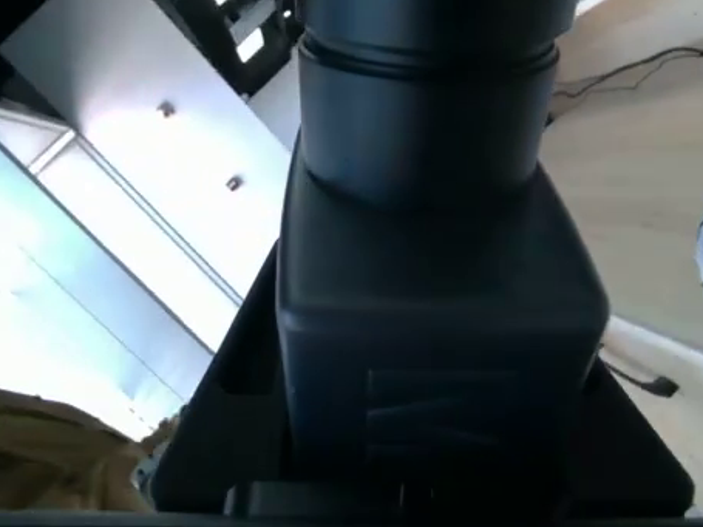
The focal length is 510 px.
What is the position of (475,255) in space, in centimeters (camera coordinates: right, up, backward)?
(1.5, 0.1, -6.1)

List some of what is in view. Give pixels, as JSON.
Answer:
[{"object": "bottle", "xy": [434, 294]}]

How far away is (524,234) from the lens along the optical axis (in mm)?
63

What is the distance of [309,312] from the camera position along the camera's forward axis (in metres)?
0.06

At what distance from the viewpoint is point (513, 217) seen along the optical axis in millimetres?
65

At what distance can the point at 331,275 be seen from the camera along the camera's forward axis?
5.7cm

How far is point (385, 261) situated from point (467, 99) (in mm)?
21

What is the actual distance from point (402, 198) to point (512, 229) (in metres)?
0.01

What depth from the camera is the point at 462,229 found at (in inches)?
2.48

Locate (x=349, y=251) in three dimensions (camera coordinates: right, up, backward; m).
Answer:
(0.000, 0.001, -0.060)

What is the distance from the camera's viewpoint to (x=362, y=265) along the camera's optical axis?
0.191 feet

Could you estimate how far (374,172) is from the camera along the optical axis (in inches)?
2.50

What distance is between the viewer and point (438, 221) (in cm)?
6.4

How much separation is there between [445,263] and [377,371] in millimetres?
15
